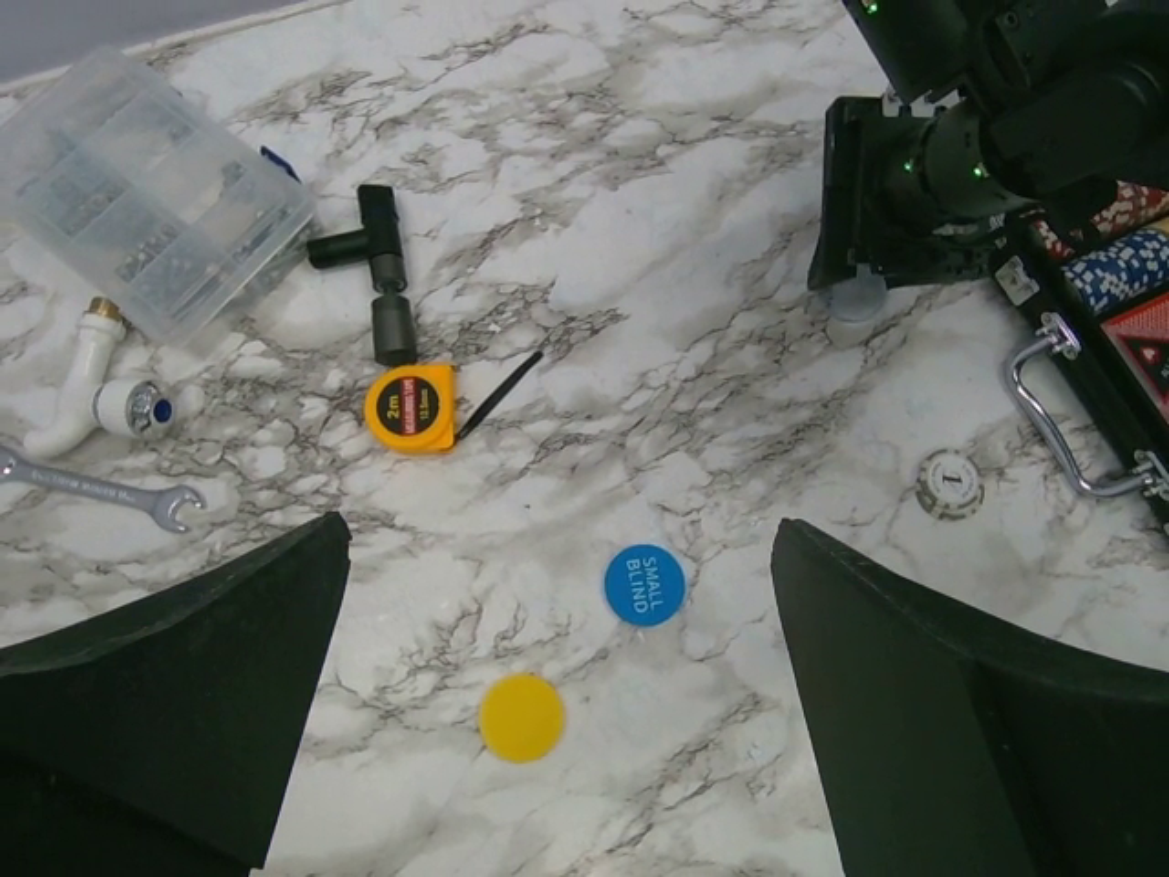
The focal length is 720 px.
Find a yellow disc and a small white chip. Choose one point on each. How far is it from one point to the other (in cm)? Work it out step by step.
Yellow disc: pixel (523, 717), depth: about 42.5 cm
Small white chip: pixel (948, 483), depth: about 45.9 cm
Offset across the image: about 30.4 cm
Depth offset = 45.9 - 42.5 = 3.4 cm
Straight-line distance = sqrt(offset across the image^2 + depth offset^2) = sqrt(30.4^2 + 3.4^2) = 30.6 cm
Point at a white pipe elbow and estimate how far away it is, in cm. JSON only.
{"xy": [88, 380], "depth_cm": 45.2}
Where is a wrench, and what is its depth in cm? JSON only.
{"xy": [101, 486], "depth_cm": 45.3}
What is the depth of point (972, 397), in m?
0.484
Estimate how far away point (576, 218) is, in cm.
51.2
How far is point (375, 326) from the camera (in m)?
0.466
